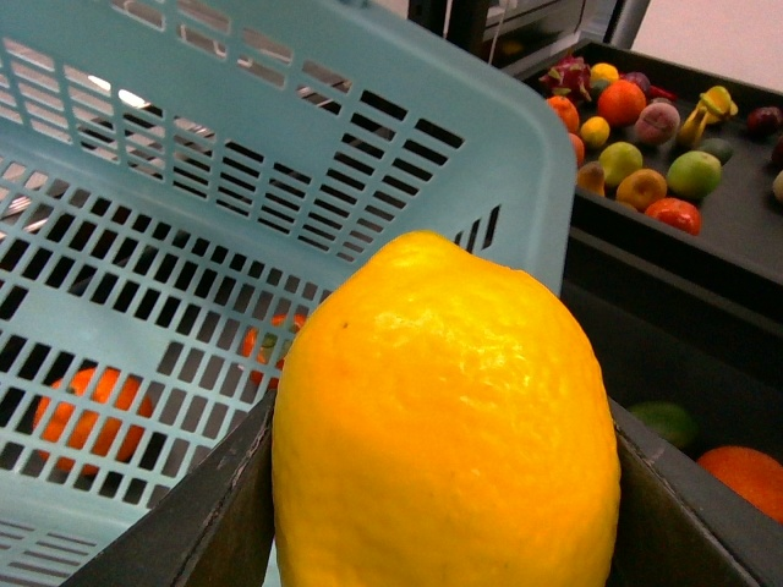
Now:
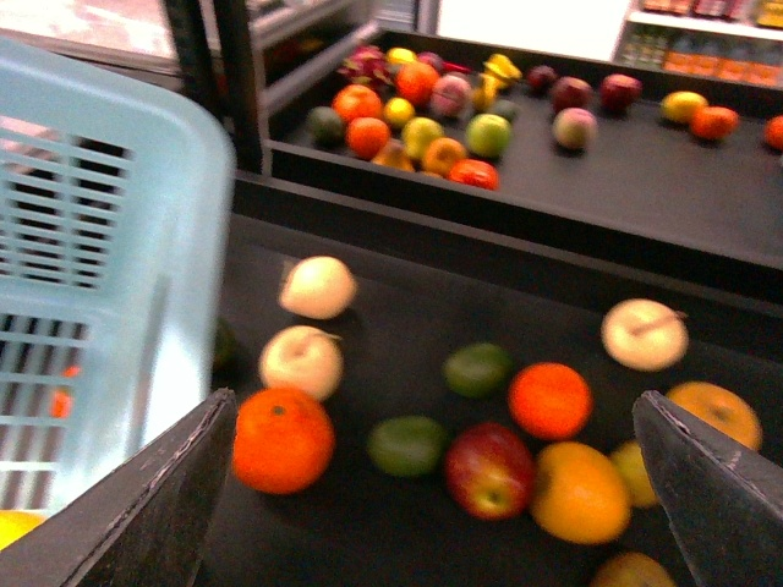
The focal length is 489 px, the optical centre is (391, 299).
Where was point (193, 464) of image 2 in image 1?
on the gripper
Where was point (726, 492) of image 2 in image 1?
on the gripper
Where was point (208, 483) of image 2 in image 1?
on the gripper
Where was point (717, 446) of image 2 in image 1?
on the gripper
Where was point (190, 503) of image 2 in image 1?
on the gripper
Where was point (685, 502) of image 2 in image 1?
on the gripper
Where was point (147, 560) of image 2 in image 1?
on the gripper
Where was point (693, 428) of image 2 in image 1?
on the gripper
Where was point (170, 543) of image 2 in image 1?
on the gripper
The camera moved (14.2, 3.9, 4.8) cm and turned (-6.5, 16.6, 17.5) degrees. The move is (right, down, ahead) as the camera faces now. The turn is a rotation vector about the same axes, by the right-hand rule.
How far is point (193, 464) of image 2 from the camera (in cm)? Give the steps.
In image 1: it moves with the camera, so can't triangulate
Estimated depth ≈ 8.1 cm
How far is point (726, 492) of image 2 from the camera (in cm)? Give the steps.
In image 1: it moves with the camera, so can't triangulate
Estimated depth ≈ 7.6 cm
